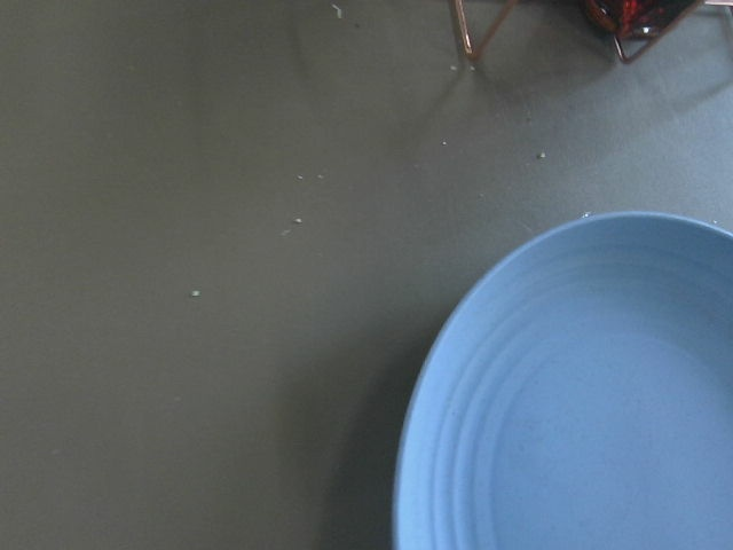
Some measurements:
Could you check which is nearer to the camera, point (326, 41) or point (17, 312)?
point (17, 312)
Can you estimate how far point (537, 116) is from point (254, 503)?
21.2 cm
Given 40 cm, is point (254, 503) nearer the camera than that?
yep
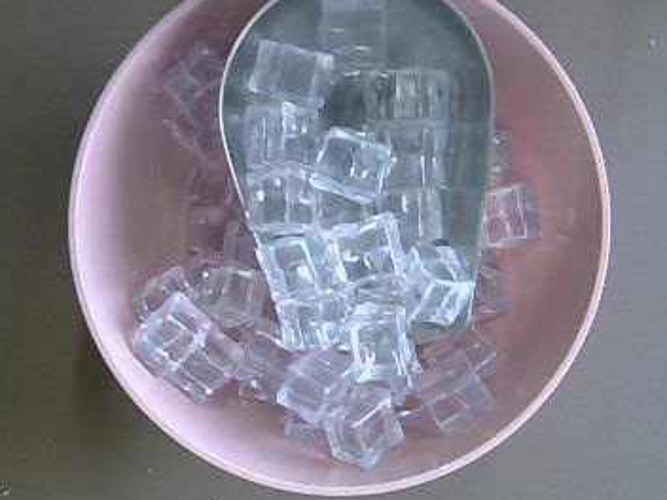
Can you estimate how far point (431, 40) is from point (520, 133)?
6.5 cm
Given 20 cm, is point (417, 436) nearer the camera than that?
nope
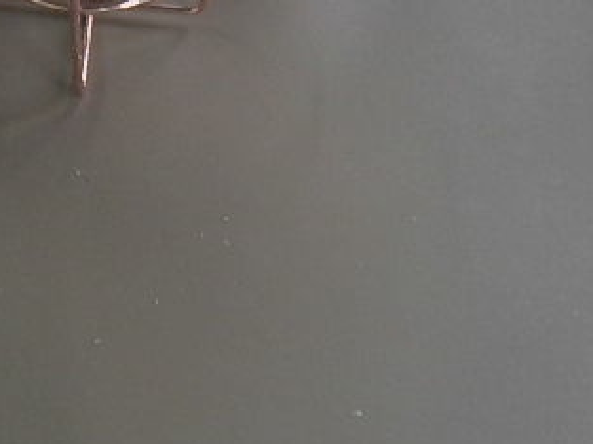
Can you estimate how far point (550, 222) is from point (573, 300)?
3.1 cm
Given 49 cm, is point (550, 222) nearer the camera than that?
yep
